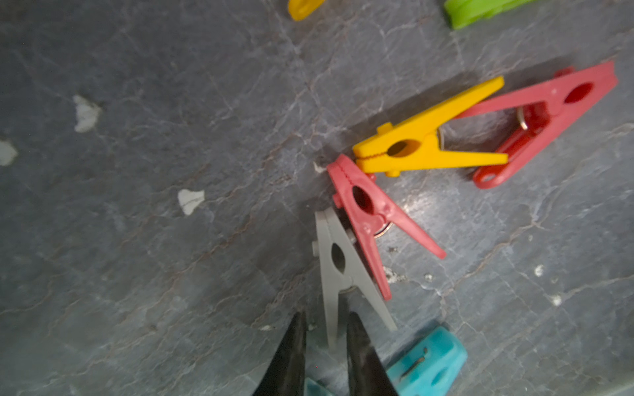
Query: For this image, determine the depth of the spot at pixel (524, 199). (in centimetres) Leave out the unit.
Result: 9.5
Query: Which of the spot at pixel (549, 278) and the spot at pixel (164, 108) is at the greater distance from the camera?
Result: spot at pixel (549, 278)
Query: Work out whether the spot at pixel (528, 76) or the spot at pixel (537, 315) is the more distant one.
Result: spot at pixel (537, 315)
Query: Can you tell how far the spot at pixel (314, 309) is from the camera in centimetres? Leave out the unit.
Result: 9.5
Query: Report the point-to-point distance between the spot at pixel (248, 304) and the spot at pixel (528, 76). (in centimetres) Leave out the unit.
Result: 13.8
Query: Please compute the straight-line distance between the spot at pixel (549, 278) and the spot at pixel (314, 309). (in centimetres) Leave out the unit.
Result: 11.2
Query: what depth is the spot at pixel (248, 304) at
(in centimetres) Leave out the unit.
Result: 9.1
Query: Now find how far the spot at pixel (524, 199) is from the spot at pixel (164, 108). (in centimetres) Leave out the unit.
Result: 14.3
